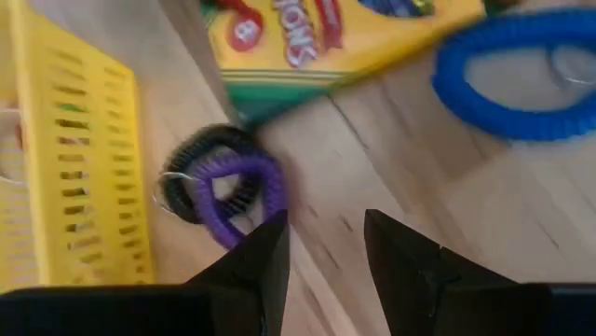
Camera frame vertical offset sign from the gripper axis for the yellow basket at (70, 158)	up
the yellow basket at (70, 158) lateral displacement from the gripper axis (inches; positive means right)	-4.2
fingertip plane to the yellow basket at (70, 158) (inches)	0.8
